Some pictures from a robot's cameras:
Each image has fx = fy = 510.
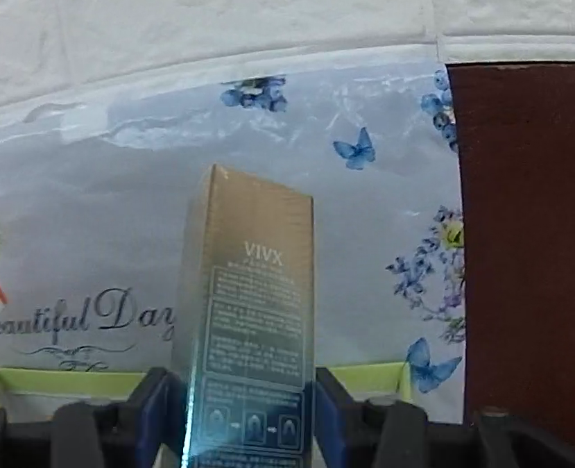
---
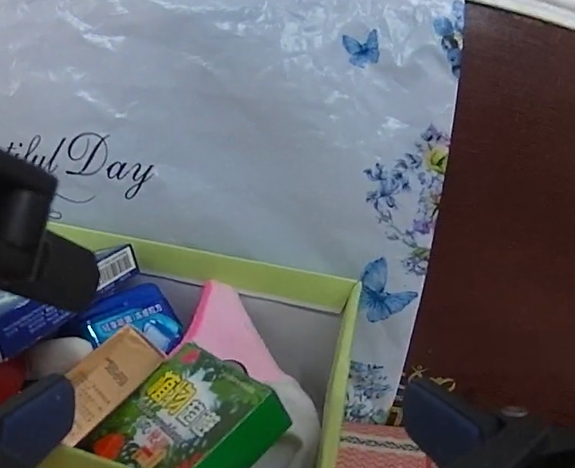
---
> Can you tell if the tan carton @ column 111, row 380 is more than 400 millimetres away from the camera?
no
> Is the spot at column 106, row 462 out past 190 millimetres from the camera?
no
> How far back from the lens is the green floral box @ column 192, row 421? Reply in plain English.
Estimated at 168 millimetres.
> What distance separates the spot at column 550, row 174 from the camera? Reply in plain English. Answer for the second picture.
I'd say 245 millimetres.
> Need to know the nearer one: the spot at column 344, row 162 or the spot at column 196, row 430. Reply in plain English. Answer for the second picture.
It looks like the spot at column 196, row 430 is nearer.
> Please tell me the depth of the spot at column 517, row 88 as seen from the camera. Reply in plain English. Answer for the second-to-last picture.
226 millimetres, roughly.
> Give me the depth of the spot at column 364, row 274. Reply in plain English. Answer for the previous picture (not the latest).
About 263 millimetres.
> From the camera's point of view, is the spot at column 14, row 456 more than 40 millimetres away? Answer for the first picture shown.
yes
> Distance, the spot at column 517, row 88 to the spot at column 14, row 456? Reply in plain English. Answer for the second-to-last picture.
approx 246 millimetres
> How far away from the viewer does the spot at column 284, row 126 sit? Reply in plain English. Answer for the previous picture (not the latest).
244 millimetres, roughly.
